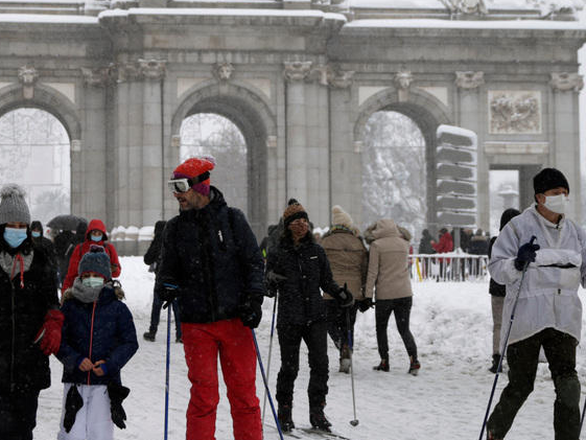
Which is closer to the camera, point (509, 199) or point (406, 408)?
point (406, 408)

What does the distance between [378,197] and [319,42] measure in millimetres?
28011

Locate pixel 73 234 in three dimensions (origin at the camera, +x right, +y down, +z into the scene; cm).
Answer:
(-353, 24, 1667)

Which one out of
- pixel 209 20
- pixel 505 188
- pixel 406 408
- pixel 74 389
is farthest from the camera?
pixel 505 188

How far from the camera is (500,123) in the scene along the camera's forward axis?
130ft

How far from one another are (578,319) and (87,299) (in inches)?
125

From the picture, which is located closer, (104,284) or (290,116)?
(104,284)

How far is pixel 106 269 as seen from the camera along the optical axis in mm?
6274

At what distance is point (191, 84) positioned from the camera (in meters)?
35.9

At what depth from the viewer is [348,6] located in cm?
3864

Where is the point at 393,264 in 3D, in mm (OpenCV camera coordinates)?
(1243, 557, 13028)

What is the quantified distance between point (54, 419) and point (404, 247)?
212 inches

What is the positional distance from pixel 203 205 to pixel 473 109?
33.5 metres

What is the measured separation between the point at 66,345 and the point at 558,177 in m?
3.32

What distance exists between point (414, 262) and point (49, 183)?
751 inches

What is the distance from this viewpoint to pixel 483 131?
39330mm

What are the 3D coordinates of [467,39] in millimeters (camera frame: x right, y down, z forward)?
(6466, -6712, 38909)

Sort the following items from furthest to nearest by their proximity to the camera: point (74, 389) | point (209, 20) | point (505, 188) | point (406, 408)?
1. point (505, 188)
2. point (209, 20)
3. point (406, 408)
4. point (74, 389)

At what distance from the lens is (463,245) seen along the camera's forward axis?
3095 centimetres

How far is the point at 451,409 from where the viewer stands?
994 cm

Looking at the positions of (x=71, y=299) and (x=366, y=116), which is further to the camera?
(x=366, y=116)

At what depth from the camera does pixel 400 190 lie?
206ft

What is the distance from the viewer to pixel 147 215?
35.1 metres
